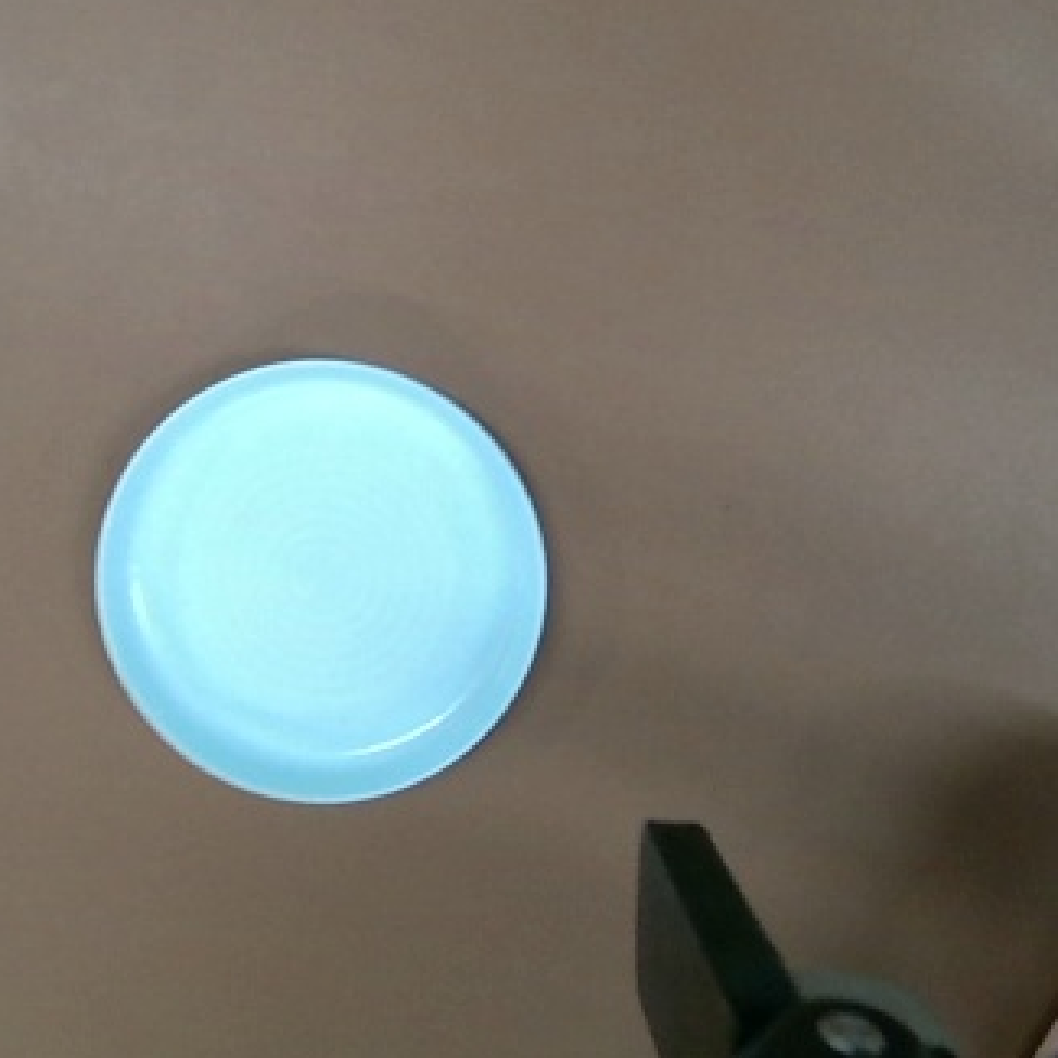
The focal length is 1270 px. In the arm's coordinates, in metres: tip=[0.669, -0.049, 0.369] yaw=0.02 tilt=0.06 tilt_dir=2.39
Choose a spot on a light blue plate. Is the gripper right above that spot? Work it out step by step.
Light blue plate: at (323, 548)
Where the gripper would land: (362, 523)
Error right in the picture ≈ -0.017 m
Error up in the picture ≈ -0.010 m
Picture right, in the arm's axes = (cos(yaw), sin(yaw)) = (cos(0.02), sin(0.02)) = (1.000, 0.020)
Picture up, in the arm's axes = (-sin(yaw), cos(yaw)) = (-0.020, 1.000)
Move = error right × picture right + error up × picture up = -0.017 × (1.000, 0.020) + (-0.010) × (-0.020, 1.000) = (-0.017, -0.010) m
New position = tip + move = (0.669, -0.049) + (-0.017, -0.010) = (0.652, -0.059) m
Length of the move = √((-0.017)² + (-0.010)²) = 0.01972 m
Lined up (within 0.02 m)? 0.01972 < 0.02, so yes
